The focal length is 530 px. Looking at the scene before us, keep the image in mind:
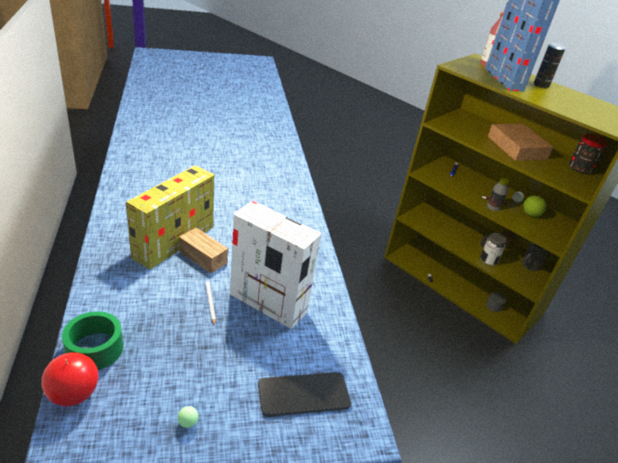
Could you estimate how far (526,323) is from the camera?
1.910 meters

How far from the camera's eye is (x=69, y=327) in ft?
3.045

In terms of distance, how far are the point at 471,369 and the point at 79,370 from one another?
1.405 metres

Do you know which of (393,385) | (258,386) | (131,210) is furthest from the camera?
(393,385)

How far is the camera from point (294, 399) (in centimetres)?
91.6

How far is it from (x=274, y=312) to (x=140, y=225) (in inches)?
12.83

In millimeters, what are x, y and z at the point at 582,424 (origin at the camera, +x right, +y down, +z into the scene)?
(892, 630, 1724)

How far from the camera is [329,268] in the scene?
1.218 meters

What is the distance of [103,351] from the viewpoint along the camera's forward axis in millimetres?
903

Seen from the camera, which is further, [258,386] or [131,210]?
[131,210]

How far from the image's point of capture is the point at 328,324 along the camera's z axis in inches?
42.46

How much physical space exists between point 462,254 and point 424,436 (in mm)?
709

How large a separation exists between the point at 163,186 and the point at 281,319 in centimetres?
38.2

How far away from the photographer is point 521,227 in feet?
5.984

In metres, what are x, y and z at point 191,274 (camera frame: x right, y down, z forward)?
(-0.254, 0.093, 1.145)

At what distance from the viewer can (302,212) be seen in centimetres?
138.5

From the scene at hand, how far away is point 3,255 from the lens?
5.091ft

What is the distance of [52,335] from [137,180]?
0.700m

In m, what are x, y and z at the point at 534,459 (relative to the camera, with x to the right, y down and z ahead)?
(0.684, 0.691, 1.599)

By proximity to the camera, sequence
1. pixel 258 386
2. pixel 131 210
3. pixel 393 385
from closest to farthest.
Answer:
pixel 258 386
pixel 131 210
pixel 393 385

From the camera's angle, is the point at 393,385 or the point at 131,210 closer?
the point at 131,210

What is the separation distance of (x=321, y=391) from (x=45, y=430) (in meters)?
0.449
